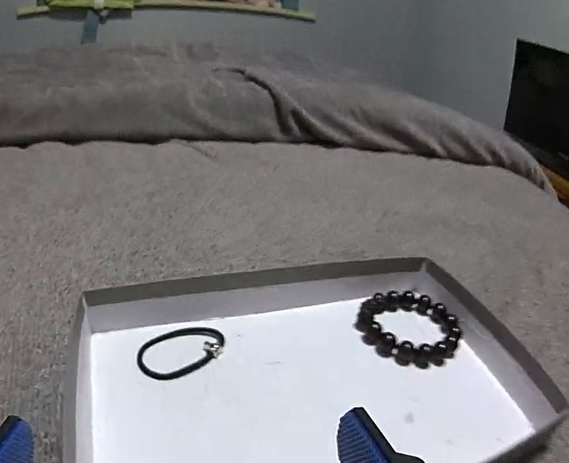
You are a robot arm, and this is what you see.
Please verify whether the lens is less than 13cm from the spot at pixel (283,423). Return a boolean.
false
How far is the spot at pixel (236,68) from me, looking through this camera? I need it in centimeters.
About 85.9cm.
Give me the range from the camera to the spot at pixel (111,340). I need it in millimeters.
I'd say 260mm.
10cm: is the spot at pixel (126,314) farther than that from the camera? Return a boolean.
true
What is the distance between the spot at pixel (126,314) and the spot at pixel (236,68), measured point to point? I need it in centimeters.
Best guess: 72.3cm.
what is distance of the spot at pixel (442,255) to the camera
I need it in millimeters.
Roughly 455mm.
